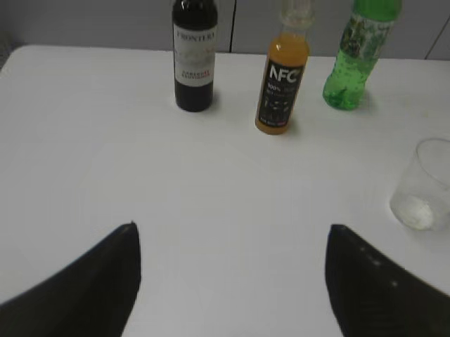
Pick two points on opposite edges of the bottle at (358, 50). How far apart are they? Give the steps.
Real size ~ 5.6 cm
Opposite edges: (340, 44), (377, 57)
Size in pixels = sqrt((377 - 340)**2 + (57 - 44)**2) = 39 px
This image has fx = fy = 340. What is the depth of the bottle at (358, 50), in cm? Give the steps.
Depth = focal length * real size / size in pixels = 340 * 5.6 / 39 = 48.8 cm
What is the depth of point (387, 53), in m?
0.673
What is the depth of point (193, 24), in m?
0.441
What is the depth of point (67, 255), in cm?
38.7
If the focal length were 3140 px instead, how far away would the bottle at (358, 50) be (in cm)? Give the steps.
Depth = focal length * real size / size in pixels = 3140 * 5.6 / 39 = 450.9 cm
